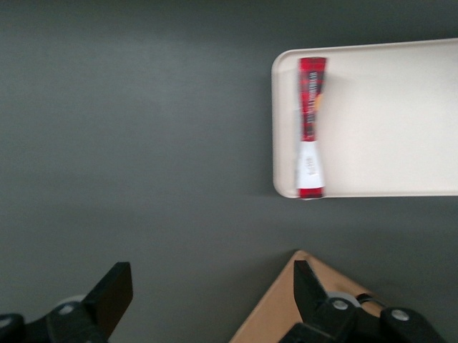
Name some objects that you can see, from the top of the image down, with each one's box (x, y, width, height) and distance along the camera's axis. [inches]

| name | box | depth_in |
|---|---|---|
| white rectangular tray | [272, 39, 186, 159] | 19.2 |
| red and white packet | [296, 57, 30, 142] | 16.4 |

